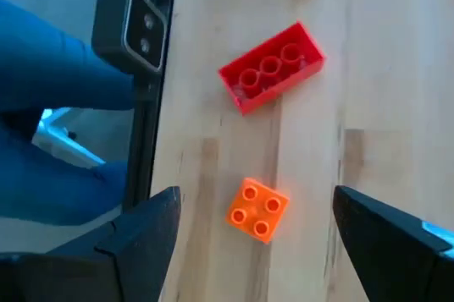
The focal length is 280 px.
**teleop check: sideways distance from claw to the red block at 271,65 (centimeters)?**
right by 1.4 cm

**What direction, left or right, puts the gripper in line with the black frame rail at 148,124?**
left

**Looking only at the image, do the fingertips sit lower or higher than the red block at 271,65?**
lower

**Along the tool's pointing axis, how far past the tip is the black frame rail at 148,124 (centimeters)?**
11.3 cm

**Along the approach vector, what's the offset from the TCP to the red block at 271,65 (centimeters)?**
9.9 cm

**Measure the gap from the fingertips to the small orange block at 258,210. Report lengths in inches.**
2.7 in

